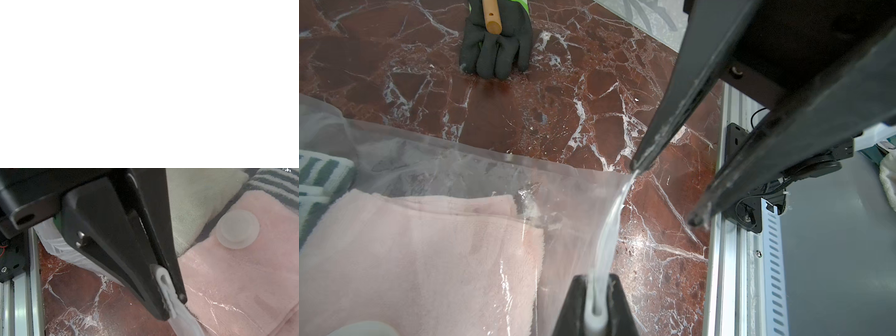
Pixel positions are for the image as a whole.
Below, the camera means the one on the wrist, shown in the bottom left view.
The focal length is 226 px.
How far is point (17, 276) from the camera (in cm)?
39.3
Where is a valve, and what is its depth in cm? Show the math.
Pixel: (237, 229)
Edge pixels: (224, 246), (251, 212)
Apparent span = √((251 − 224)² + (246 − 212)²) = 43 px
Real span ≈ 5.9 cm
Distance = focal length × real span / apparent span = 226 × 5.9 / 43 = 31.0 cm
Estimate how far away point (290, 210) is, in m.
0.29
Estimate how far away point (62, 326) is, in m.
0.33
